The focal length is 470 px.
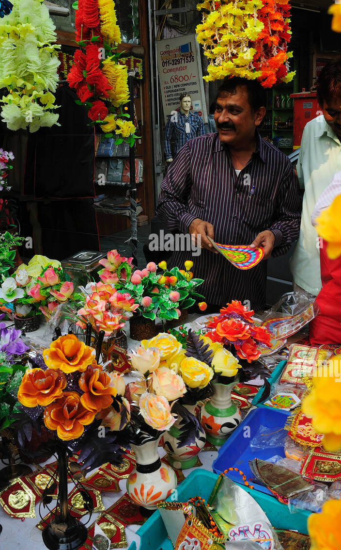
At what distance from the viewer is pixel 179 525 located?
3.17 feet

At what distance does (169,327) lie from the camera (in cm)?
198

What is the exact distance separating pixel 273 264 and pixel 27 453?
103 inches

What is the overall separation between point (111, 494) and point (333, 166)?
173cm

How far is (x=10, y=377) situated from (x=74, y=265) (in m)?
0.98

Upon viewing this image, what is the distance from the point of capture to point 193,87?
17.0ft

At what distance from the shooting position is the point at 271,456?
48.8 inches

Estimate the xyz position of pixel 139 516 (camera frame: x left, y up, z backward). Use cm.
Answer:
(7, -56, -110)

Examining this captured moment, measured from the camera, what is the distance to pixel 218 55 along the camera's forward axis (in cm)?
206

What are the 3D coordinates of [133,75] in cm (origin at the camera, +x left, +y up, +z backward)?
(22, 118, -275)

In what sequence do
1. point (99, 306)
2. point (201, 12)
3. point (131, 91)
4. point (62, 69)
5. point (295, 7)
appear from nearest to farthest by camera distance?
point (99, 306)
point (201, 12)
point (131, 91)
point (62, 69)
point (295, 7)

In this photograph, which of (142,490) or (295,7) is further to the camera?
(295,7)

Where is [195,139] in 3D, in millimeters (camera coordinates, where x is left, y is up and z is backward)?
(-131, 709, -2432)

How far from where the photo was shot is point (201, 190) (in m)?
2.35

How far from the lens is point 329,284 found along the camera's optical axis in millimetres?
1536

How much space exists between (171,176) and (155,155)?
10.3 ft

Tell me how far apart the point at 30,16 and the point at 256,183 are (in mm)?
1392

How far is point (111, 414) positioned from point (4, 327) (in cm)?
66

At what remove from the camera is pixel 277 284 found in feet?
10.9

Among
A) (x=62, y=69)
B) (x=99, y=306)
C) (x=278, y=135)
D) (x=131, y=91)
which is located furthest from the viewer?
(x=278, y=135)

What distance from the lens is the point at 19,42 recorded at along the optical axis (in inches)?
91.5

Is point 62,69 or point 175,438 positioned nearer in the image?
point 175,438
